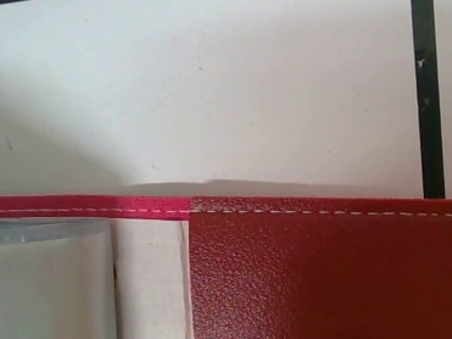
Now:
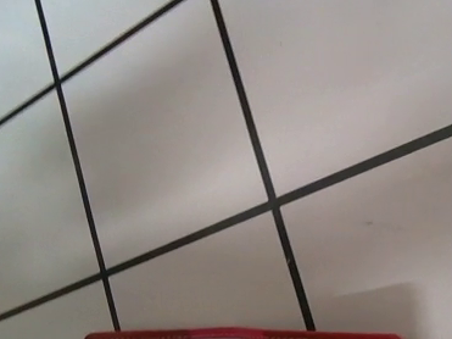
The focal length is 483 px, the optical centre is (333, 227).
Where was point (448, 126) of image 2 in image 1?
out of view
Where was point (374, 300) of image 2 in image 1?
out of view
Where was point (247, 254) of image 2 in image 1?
[322, 29]
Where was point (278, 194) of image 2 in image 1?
out of view
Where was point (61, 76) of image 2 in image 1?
out of view
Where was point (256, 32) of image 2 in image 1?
out of view
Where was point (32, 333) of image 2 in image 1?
out of view
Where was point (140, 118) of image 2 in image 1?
out of view
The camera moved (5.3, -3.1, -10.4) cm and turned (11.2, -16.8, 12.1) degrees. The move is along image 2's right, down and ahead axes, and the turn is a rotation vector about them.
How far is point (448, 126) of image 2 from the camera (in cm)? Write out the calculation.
Match in image 1: out of view, so can't triangulate
Depth ≈ 16.1 cm
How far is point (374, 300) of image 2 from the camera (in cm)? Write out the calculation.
Match in image 1: out of view, so can't triangulate
Depth ≈ 17.2 cm
